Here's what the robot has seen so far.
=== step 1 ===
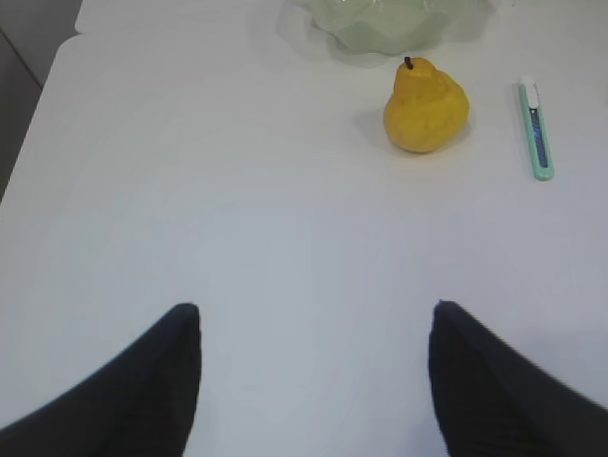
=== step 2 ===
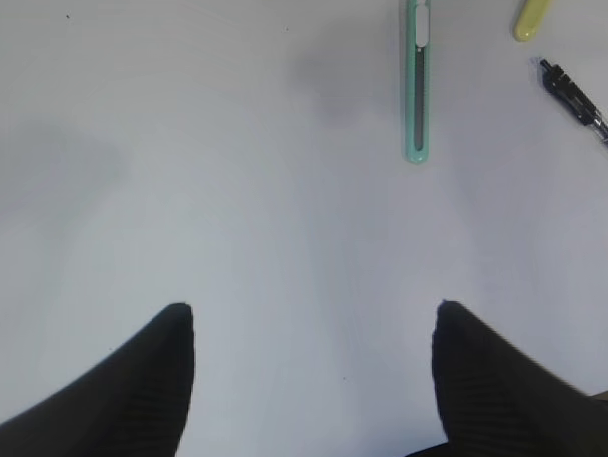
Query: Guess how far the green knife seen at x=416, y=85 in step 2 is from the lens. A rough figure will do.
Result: 0.34 meters
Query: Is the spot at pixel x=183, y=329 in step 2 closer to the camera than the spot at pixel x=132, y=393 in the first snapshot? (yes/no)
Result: No
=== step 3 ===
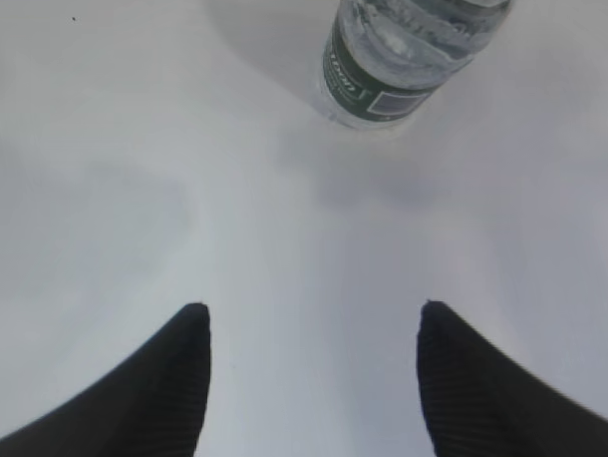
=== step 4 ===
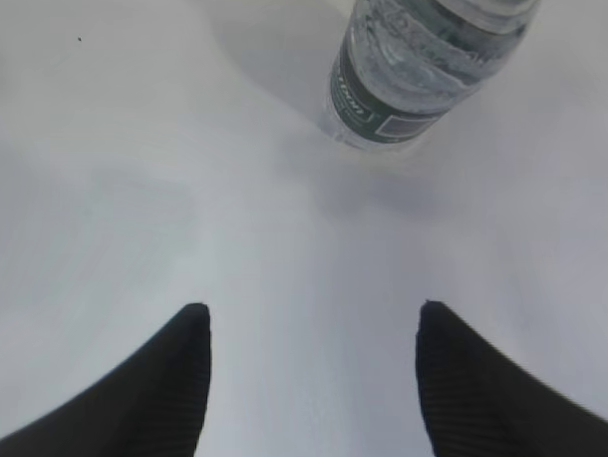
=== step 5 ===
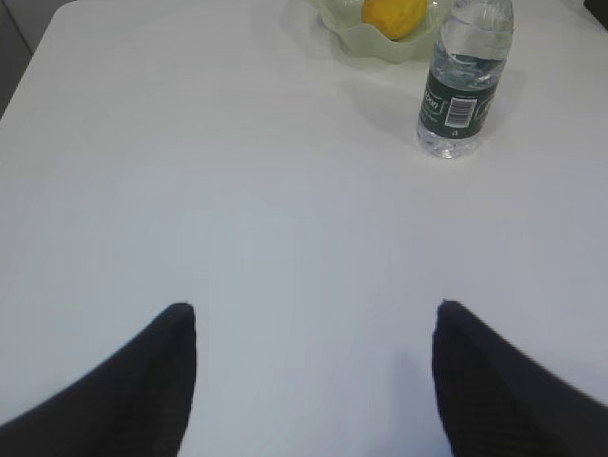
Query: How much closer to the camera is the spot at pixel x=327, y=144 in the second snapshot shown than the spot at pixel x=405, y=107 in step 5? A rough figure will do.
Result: 0.15 meters
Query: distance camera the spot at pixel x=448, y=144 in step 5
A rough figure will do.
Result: 0.44 meters
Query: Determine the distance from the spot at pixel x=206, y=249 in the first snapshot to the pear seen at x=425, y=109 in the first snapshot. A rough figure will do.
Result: 0.22 meters
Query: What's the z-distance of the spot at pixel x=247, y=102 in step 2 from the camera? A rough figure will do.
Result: 0.34 meters
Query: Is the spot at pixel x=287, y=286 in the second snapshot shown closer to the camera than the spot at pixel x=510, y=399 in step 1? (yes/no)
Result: No
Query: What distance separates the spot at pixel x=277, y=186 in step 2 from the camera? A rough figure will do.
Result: 0.34 meters
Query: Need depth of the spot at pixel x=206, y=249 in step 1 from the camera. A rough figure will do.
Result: 0.44 meters
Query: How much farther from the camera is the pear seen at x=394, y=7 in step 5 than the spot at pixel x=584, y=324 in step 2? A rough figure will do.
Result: 0.16 meters
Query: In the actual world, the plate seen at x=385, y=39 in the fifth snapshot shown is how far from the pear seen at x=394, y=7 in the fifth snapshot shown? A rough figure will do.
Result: 0.05 meters
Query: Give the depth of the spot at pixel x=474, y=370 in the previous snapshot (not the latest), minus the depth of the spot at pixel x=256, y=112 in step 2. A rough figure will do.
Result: -0.25 meters
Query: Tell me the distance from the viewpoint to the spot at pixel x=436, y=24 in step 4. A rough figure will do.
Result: 0.14 meters
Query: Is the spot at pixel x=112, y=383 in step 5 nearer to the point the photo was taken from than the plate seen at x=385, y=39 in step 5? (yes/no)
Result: Yes
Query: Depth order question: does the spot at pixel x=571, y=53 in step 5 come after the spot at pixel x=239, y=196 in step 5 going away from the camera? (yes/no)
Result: Yes
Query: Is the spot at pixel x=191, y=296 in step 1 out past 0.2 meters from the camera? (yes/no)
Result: Yes
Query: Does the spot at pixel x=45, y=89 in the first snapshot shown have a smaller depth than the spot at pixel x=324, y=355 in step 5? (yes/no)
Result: No
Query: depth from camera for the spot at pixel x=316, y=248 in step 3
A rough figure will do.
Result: 0.27 meters
